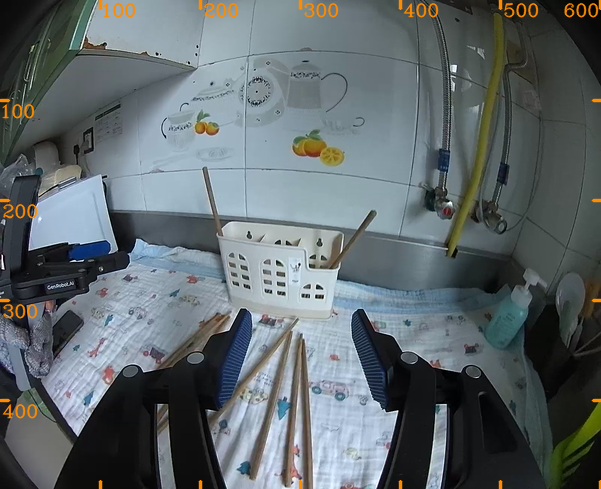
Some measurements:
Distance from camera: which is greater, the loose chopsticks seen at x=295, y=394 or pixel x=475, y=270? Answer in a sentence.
I'd go with pixel x=475, y=270.
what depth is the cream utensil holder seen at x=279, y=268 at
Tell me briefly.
344 millimeters or so.
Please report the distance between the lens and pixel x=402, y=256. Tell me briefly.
436 millimeters, roughly.
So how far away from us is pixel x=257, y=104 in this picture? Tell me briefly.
Approximately 375 millimeters.
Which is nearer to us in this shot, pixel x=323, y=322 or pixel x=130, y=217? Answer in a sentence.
Pixel x=323, y=322 is closest.
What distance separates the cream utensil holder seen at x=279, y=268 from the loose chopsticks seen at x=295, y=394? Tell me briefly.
Roughly 182 millimeters.
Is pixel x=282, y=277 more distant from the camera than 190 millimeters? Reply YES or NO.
YES
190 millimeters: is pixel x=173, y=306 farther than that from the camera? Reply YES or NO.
YES
